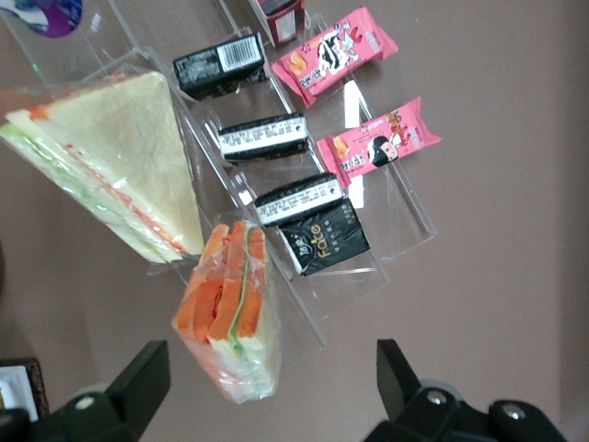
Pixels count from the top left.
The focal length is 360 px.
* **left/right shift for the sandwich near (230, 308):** left by 1.2 inches
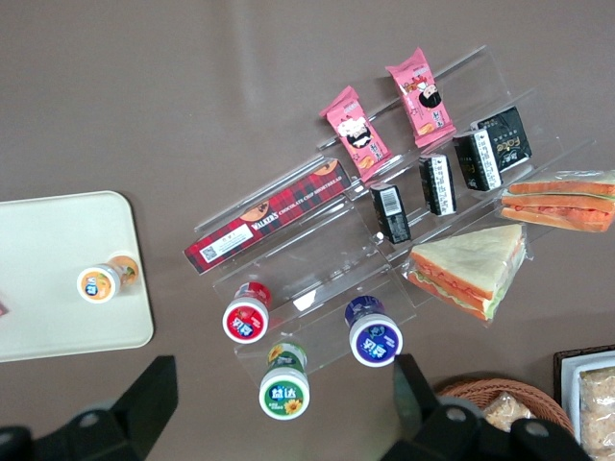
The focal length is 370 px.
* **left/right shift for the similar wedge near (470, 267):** right by 6.8 inches
